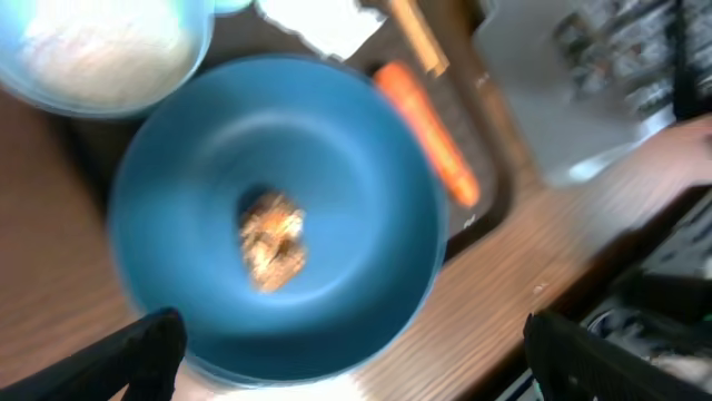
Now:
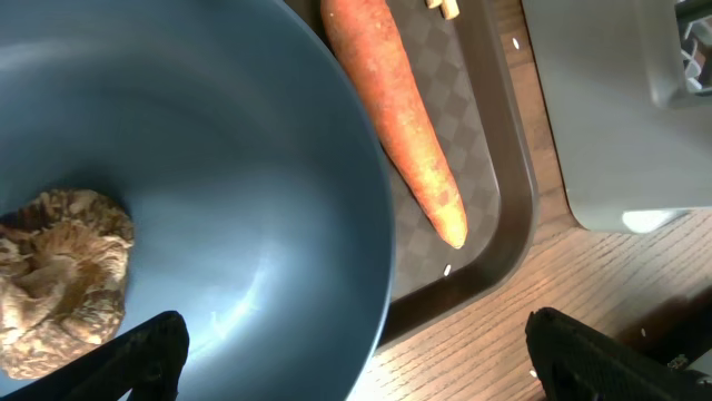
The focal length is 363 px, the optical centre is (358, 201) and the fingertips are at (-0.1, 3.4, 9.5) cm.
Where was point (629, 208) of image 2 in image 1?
[571, 163]
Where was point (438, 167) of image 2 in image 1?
[452, 156]
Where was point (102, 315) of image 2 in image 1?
[299, 254]
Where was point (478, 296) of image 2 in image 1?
[491, 234]
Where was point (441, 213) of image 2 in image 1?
[458, 184]
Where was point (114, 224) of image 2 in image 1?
[292, 209]
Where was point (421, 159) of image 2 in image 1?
[441, 154]
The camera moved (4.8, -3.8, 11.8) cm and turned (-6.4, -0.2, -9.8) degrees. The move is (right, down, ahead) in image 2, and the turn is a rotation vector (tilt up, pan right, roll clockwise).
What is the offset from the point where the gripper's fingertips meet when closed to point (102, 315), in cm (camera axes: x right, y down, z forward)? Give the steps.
In image 1: (299, 254)
Lens distortion: small
Without the rotation = (299, 254) rotated by (6.4, 0.2, 9.8) degrees = (296, 203)
Shift in x = 296 − 102 = 194 px
Pixels from centre = 296 − 358 = -62 px
Depth = (focal length × move right − pixels from centre × move ahead) / shift = (363 × 4.8 − (-62) × 11.8) / 194 = (1742.4 − (-731.6)) / 194 = 2474 / 194 = 12.8 cm
Right of the camera ≈ -9.2 cm
Down from the camera ≈ 4.1 cm
Offset = (right, down, depth) − fingertips = (-9.2, 4.1, 12.8) − (-0.1, 3.4, 9.5) = (-9.1, 0.7, 3.3) cm
Would the fingertips close on that exact spot? no
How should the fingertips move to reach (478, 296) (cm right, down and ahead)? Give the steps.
In image 1: (491, 234)
Lens distortion: small
Without the rotation = (491, 234) rotated by (6.4, 0.2, 9.8) degrees = (487, 216)
Shift in y = 216 − 296 = -80 px
Pixels from centre = 216 − 201 = 15 px
Depth = (focal length × move down − pixels from centre × move ahead) / shift = (363 × (-3.8) − 15 × 11.8) / (-80) = (-1379.4 − 177) / (-80) = -1556.4 / (-80) = 19.5 cm
Right of the camera = (x − centre x) × depth / focal length = (478 − 358) × 19.5 / 363 = 6.4 cm
Down from the camera = (y − centre y) × depth / focal length = (296 − 201) × 19.5 / 363 = 5.1 cm
Offset = (right, down, depth) − fingertips = (6.4, 5.1, 19.5) − (-0.1, 3.4, 9.5) = (6.5, 1.7, 10.0) cm
Would the fingertips close on that exact spot? no
